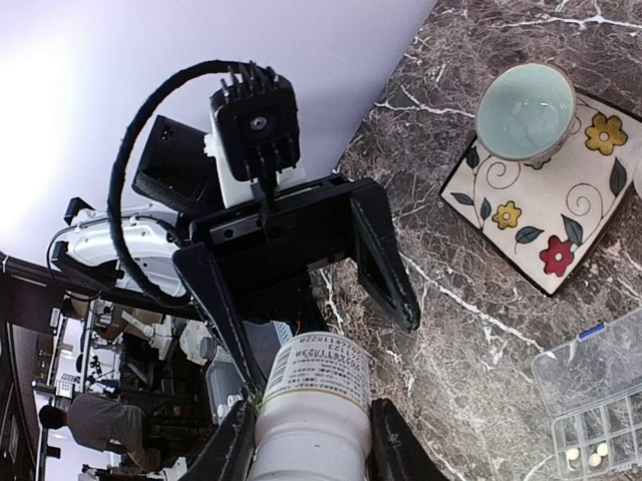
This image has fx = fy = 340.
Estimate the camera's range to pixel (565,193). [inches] I'd say 11.3 inches.
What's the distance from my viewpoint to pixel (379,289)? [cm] I'd say 18.7 centimetres.
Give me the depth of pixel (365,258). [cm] Looks like 19.9 centimetres.
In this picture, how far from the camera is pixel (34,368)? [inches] It's about 125.9 inches away.
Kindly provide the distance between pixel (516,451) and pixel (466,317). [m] roughly 0.165 metres
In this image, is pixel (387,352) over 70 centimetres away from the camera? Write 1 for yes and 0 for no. 0
